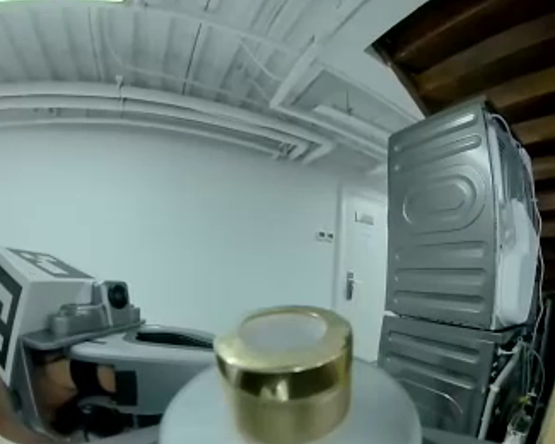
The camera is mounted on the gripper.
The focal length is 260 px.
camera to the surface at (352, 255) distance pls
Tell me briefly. Looks like 285 cm.
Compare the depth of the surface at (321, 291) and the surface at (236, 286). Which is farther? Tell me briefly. The surface at (321, 291) is the more distant one.
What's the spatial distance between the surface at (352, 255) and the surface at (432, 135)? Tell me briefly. Straight line: 201 cm.
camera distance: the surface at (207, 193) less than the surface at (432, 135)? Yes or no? no
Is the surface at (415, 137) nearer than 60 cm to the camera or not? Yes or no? no
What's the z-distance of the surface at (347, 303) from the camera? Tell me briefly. The depth is 272 cm.
